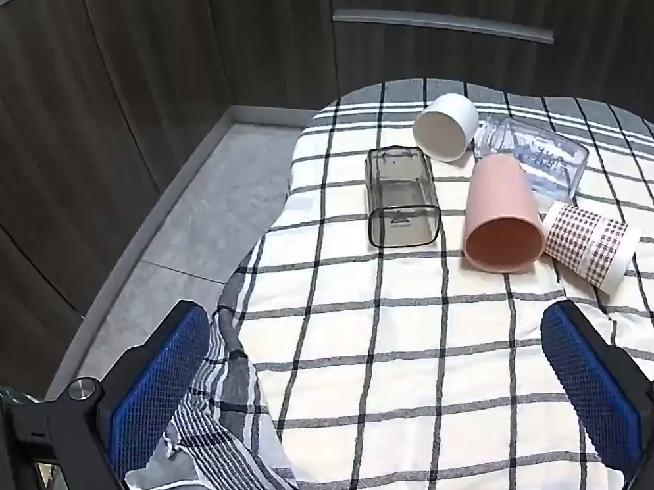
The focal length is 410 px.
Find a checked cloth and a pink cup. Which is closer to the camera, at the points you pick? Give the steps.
Checked cloth: pixel (399, 385), depth ≈ 29.3 cm
Pink cup: pixel (487, 246), depth ≈ 37.6 cm
Comparison: 29.3 < 37.6
Closer: checked cloth
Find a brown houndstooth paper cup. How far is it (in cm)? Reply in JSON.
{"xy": [593, 246], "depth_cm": 32.4}
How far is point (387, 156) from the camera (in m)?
0.425
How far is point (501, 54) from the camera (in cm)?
100.5
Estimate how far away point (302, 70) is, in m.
1.171
